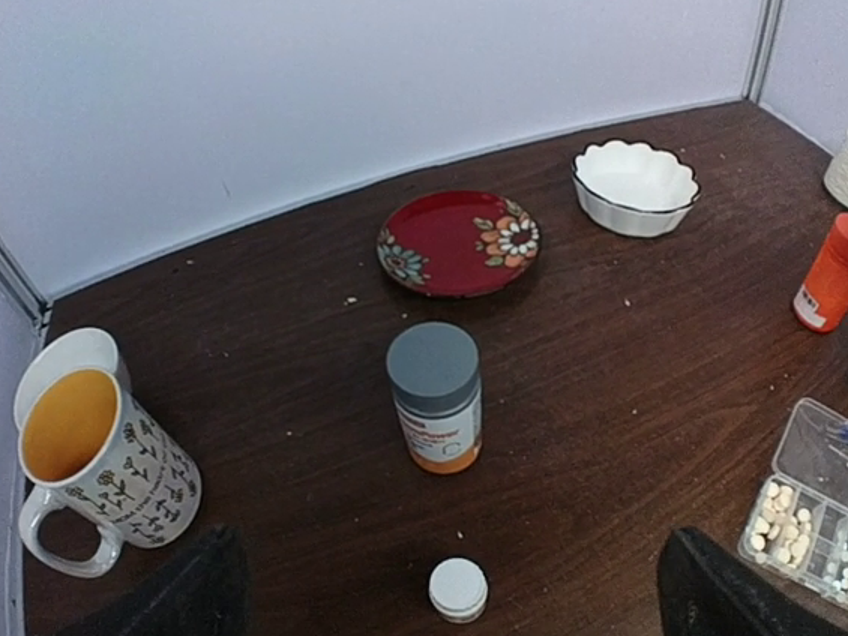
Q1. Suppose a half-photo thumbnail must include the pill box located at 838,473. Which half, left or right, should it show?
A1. right

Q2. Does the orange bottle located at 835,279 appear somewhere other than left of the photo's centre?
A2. yes

